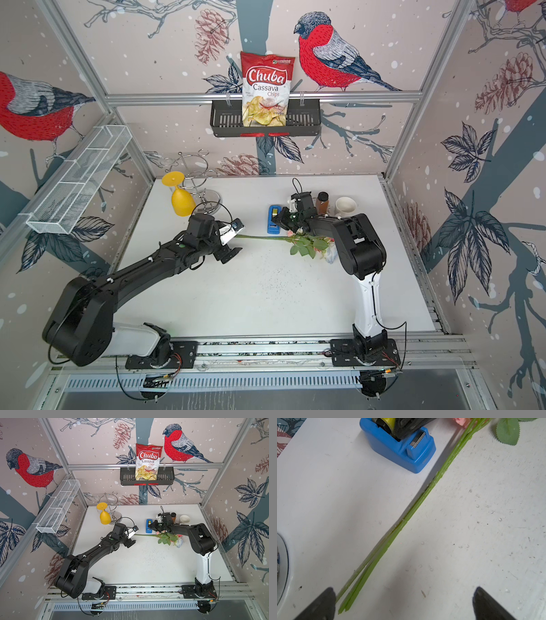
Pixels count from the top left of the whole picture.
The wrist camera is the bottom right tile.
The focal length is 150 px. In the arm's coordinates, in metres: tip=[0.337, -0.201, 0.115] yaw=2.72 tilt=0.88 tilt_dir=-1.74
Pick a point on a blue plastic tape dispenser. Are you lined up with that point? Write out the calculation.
Blue plastic tape dispenser: at (386, 445)
Going straight down, the gripper lands at: (426, 582)
Offset right in the picture ≈ -0.044 m
Offset up in the picture ≈ 0.174 m
Picture right, in the arm's axes = (cos(yaw), sin(yaw)) = (cos(2.72), sin(2.72)) = (-0.912, 0.409)
Picture up, in the arm's axes = (-sin(yaw), cos(yaw)) = (-0.409, -0.912)
Move = offset right * picture right + offset up * picture up = -0.044 * (-0.912, 0.409) + 0.174 * (-0.409, -0.912) = (-0.031, -0.177) m
Goal = tip + move = (0.337, -0.201) + (-0.031, -0.177) = (0.306, -0.378) m
Length of the move = sqrt((-0.031)^2 + (-0.177)^2) = 0.180 m
Lined up (within 0.02 m)? 0.180 >= 0.02, so no
